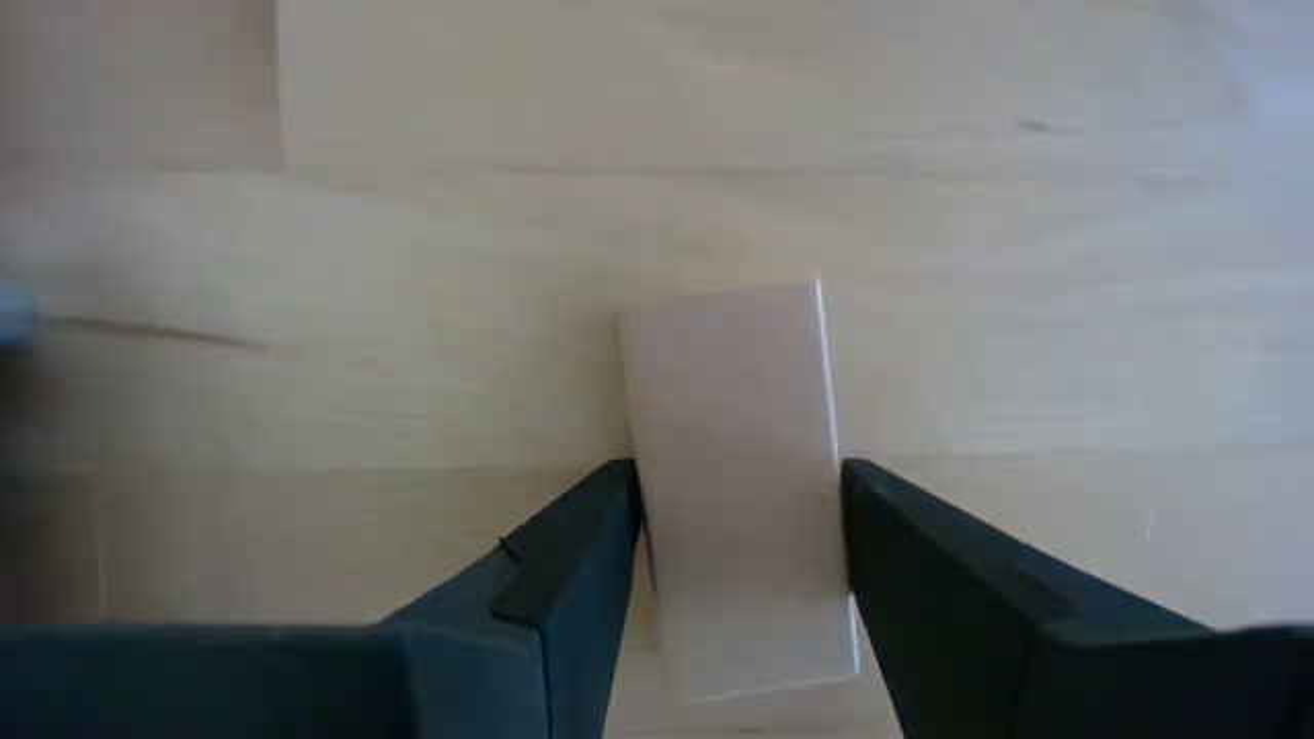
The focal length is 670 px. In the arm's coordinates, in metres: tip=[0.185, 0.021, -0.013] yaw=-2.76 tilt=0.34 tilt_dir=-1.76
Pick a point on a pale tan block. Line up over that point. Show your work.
Pale tan block: at (740, 483)
Spot straight below the gripper: (724, 491)
Gap right in the picture ≈ -0.001 m
Gap up in the picture ≈ 0.005 m
Picture right, in the arm's axes = (cos(yaw), sin(yaw)) = (cos(-2.76), sin(-2.76)) = (-0.928, -0.372)
Picture up, in the arm's axes = (-sin(yaw), cos(yaw)) = (0.372, -0.928)
Move = gap right × picture right + gap up × picture up = -0.001 × (-0.928, -0.372) + 0.005 × (0.372, -0.928) = (0.003, -0.004) m
New position = tip + move = (0.185, 0.021) + (0.003, -0.004) = (0.188, 0.017) m
Distance to move = √(0.003² + (-0.004)²) = 0.005 m
Lined up before moving (within 0.02 m)? 0.005 < 0.02, so yes
